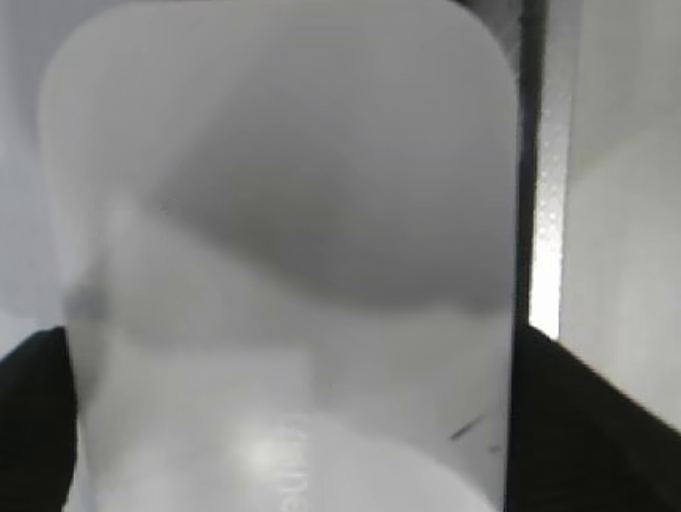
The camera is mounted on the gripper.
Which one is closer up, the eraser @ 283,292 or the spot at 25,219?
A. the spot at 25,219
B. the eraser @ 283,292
B
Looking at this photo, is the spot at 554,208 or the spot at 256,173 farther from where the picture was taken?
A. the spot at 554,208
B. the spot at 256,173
A
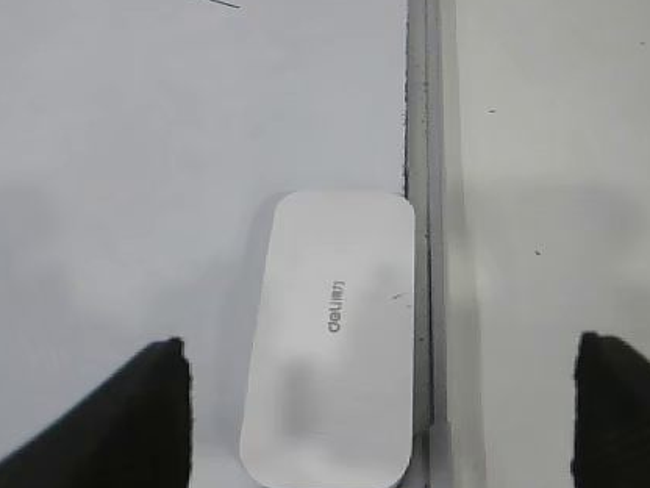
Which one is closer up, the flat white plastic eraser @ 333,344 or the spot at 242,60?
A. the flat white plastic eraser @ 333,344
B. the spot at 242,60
A
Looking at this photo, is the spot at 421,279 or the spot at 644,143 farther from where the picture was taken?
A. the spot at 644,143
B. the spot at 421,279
A
